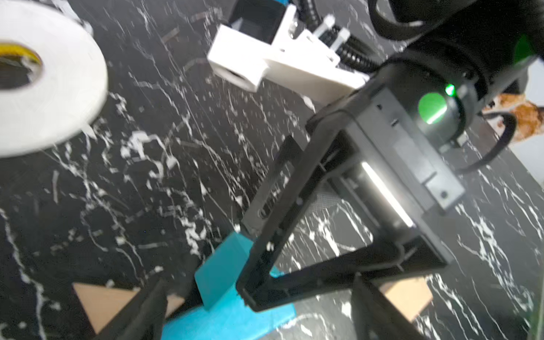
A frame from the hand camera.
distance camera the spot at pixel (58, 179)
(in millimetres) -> 158
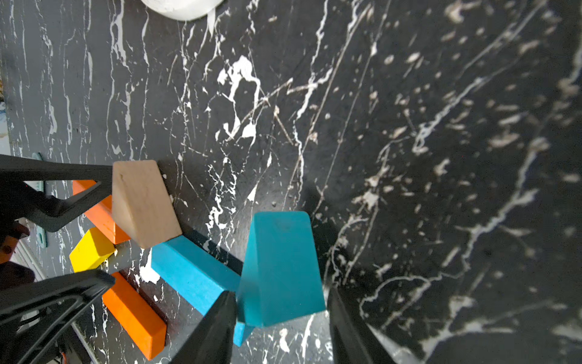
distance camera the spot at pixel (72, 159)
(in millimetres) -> 242
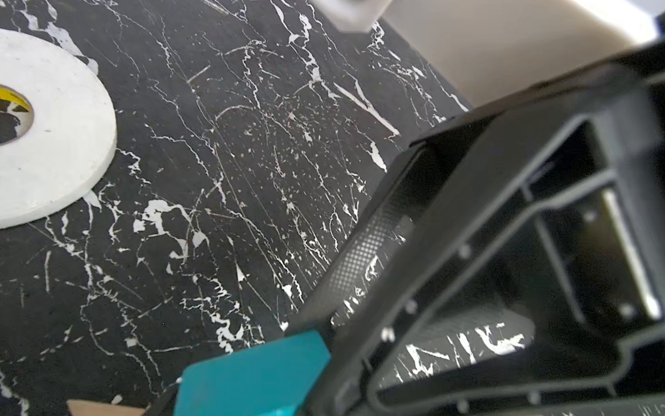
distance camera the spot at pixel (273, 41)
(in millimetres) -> 305
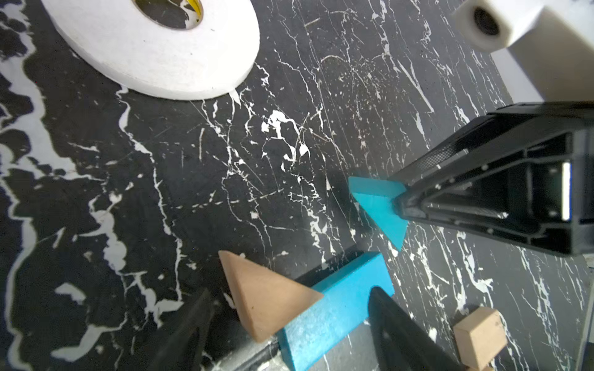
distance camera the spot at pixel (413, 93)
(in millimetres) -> 262
